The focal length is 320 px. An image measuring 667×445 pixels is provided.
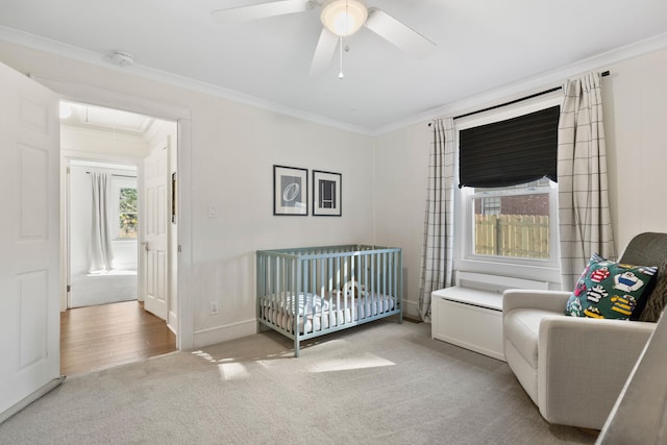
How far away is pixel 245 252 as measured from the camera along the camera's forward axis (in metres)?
3.12

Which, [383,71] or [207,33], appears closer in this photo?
[207,33]

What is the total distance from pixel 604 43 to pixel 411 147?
73.4 inches

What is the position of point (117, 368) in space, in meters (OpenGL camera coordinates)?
(-1.63, -1.10, -2.39)

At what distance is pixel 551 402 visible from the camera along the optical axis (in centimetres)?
165

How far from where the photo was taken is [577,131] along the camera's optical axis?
2.43 m

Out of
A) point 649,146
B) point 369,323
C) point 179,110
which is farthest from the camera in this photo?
point 369,323

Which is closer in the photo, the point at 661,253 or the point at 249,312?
the point at 661,253

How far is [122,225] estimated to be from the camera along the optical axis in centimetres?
730

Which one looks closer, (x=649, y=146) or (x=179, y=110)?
(x=649, y=146)

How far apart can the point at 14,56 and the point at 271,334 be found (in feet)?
9.37

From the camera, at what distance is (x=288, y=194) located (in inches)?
135

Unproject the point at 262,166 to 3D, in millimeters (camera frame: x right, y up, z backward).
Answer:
(-727, 573, -3230)

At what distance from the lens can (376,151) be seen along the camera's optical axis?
423 cm

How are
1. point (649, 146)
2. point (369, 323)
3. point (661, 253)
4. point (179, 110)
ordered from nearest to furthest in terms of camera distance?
point (661, 253) → point (649, 146) → point (179, 110) → point (369, 323)

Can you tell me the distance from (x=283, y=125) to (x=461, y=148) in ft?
6.20

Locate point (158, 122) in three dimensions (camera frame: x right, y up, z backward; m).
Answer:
(-2.06, 1.18, -3.73)

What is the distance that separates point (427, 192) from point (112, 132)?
4142 millimetres

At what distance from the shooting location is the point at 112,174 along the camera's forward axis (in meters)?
7.09

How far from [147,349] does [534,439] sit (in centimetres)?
289

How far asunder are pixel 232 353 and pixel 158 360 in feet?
1.86

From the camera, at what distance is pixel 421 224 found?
11.9 ft

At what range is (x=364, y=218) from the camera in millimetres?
4172
